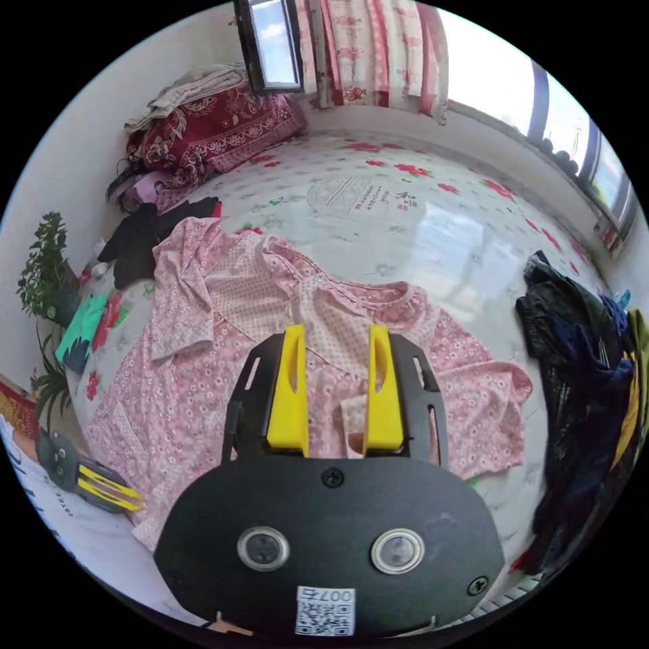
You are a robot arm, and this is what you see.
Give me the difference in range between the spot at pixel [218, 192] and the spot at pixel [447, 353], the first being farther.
roughly 0.327 metres
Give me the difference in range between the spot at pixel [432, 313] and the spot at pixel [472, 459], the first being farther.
roughly 0.094 metres
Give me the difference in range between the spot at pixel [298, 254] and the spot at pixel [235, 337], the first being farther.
roughly 0.043 metres
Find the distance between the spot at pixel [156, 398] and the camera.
roughly 0.214 metres
